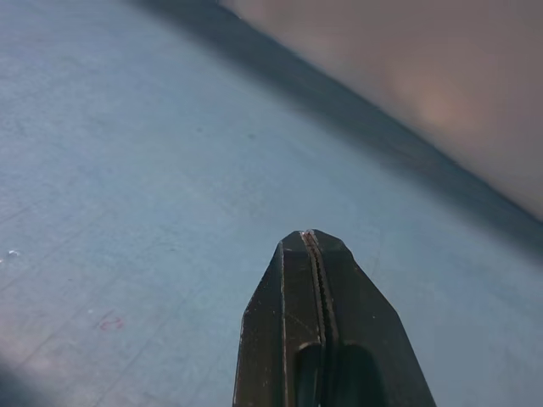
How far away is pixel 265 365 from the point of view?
0.058 m

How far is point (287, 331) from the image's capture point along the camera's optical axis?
6.2 cm

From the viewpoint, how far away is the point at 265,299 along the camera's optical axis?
0.071 meters

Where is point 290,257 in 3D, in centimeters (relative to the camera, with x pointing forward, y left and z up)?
(7.8, -0.5, -1.3)

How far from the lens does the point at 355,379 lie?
6.0cm

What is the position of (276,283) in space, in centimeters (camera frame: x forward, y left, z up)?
(7.3, -0.2, -1.8)

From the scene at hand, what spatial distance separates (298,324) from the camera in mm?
63

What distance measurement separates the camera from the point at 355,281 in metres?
0.073

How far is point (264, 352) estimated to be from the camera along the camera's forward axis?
0.196 ft

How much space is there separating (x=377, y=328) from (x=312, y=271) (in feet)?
0.058

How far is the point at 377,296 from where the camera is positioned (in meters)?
0.070

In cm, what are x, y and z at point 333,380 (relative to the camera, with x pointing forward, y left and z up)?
(6.3, -1.2, -3.4)

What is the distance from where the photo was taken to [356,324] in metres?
0.063
